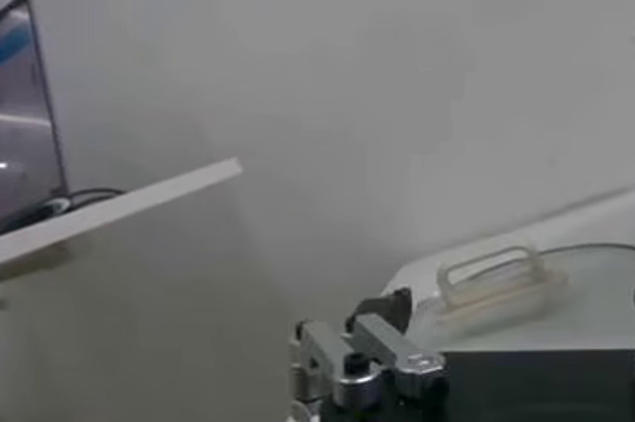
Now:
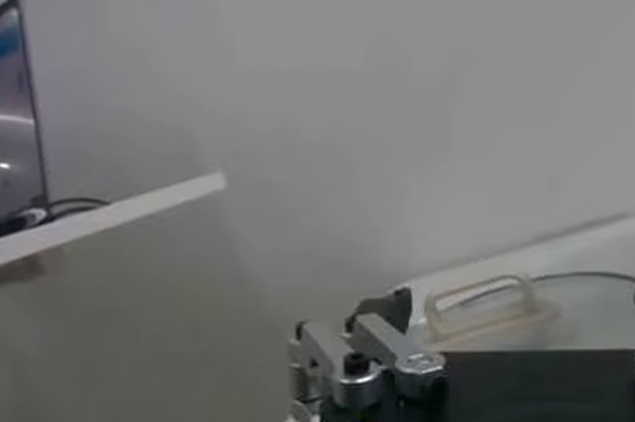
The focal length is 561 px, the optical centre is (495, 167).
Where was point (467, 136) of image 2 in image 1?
[470, 117]
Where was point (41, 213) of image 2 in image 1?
[65, 203]
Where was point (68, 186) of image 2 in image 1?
[86, 177]
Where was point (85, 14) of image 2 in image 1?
[90, 8]
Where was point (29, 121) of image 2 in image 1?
[44, 115]
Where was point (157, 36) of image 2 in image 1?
[162, 28]
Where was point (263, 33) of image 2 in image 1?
[266, 21]
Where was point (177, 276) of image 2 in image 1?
[192, 262]
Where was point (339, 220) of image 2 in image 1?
[348, 202]
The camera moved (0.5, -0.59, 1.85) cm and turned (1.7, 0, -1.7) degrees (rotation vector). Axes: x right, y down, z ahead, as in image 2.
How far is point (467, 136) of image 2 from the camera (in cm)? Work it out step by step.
Same point in image 1: (470, 117)
Lens distortion: small
With the camera's turn undone = (470, 117) rotated by (-1.7, 0, 1.7) degrees = (471, 133)
Disparity in x = 471 − 467 = 4 px, too small to triangulate
Depth ≈ 72.9 cm
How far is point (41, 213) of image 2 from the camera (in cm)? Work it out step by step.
Same point in image 1: (65, 203)
Lens distortion: too large to triangulate
Depth ≈ 51.5 cm
